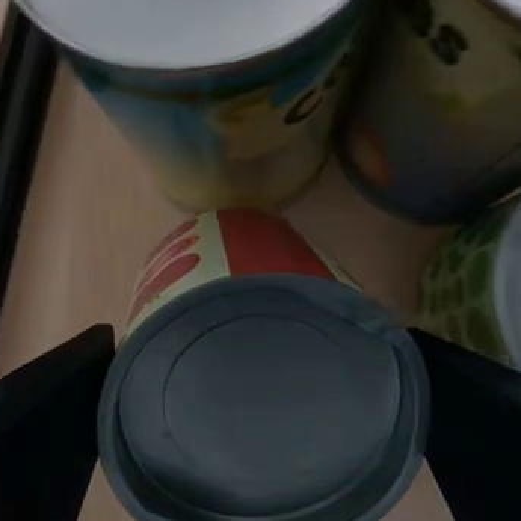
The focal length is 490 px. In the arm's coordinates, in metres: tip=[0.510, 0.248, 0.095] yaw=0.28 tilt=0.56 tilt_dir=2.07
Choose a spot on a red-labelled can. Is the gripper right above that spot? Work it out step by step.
Red-labelled can: at (265, 393)
Going straight down, the gripper lands at: (267, 353)
Gap right in the picture ≈ 0.001 m
Gap up in the picture ≈ -0.009 m
Picture right, in the arm's axes = (cos(yaw), sin(yaw)) = (cos(0.28), sin(0.28)) = (0.961, 0.276)
Picture up, in the arm's axes = (-sin(yaw), cos(yaw)) = (-0.276, 0.961)
Move = gap right · picture right + gap up · picture up = 0.001 · (0.961, 0.276) + (-0.009) · (-0.276, 0.961) = (0.003, -0.008) m
Goal = tip + move = (0.510, 0.248) + (0.003, -0.008) = (0.513, 0.240) m
Distance to move = √(0.003² + (-0.008)²) = 0.009 m
Lined up (within 0.02 m)? 0.009 < 0.02, so yes
